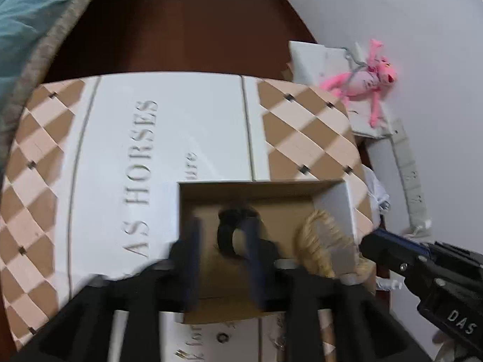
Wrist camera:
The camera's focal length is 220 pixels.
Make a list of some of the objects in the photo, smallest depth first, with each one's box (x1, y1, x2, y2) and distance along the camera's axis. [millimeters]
- cardboard box: [179, 181, 355, 324], 255 mm
- pink plush toy: [319, 39, 397, 128], 577 mm
- white plastic bag: [362, 165, 390, 229], 599 mm

